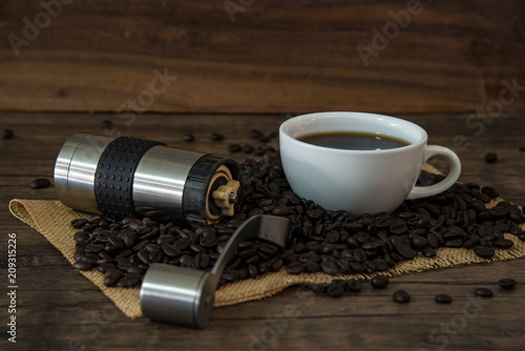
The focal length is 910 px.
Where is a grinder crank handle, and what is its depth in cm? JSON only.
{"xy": [202, 285], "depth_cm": 47.6}
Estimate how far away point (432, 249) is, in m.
0.55
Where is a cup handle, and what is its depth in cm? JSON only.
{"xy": [444, 182], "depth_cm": 60.7}
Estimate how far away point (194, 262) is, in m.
0.52
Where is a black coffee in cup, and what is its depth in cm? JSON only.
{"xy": [353, 141], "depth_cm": 62.2}
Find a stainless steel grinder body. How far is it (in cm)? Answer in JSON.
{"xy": [145, 181], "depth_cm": 56.1}
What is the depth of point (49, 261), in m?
0.55
